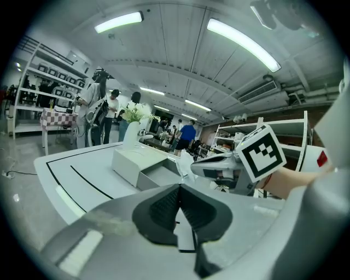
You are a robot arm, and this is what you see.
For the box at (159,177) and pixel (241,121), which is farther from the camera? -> pixel (241,121)
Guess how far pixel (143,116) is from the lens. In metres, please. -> approximately 0.456 m
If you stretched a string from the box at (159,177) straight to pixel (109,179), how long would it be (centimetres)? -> approximately 19.5 cm
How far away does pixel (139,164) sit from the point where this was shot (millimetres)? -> approximately 244 mm
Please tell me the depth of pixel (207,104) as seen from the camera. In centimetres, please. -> approximately 337.1 cm
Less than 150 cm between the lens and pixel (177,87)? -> no
